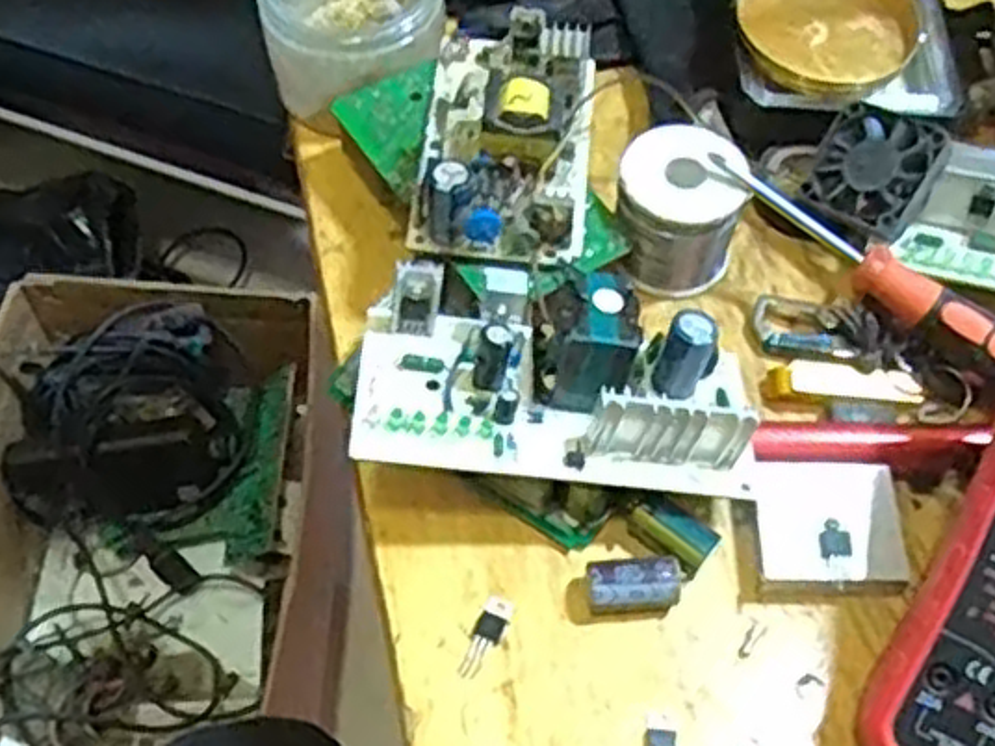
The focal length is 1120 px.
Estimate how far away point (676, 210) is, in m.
0.454
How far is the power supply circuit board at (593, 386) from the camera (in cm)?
41.2
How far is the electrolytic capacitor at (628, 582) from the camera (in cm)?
40.8
